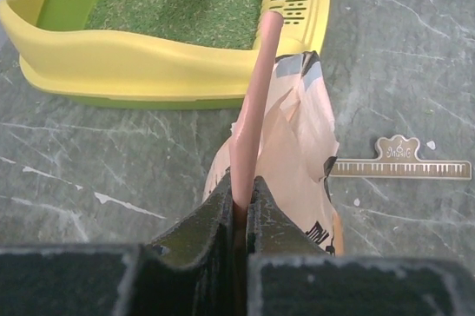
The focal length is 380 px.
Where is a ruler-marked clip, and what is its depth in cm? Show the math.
Position in the image: (397, 162)
Edge pixels: (400, 178), (401, 135)
Span in pixels = √((401 - 400)² + (178 - 135)²) = 43 px
Physical span ≈ 4.8 cm
Depth = focal length · physical span / span in pixels = 380 · 4.8 / 43 = 42.4 cm
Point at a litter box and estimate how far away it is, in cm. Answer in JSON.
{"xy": [115, 69], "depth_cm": 38.4}
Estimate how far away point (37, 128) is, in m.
0.506
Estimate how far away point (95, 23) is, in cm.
53.6
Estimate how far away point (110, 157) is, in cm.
47.0
